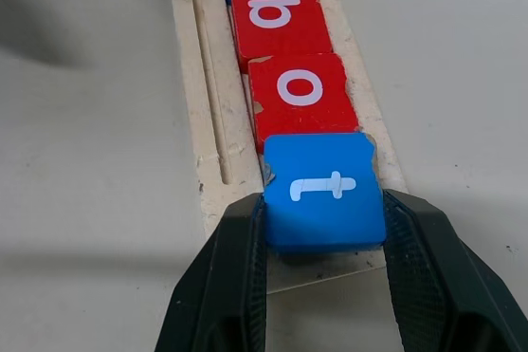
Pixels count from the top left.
Would a ruler show the blue block at (322, 191) as wider than 65 mm? Answer yes or no.
no
Report the depth value at the blue block at (322, 191). Give it in mm. Digits only.
92
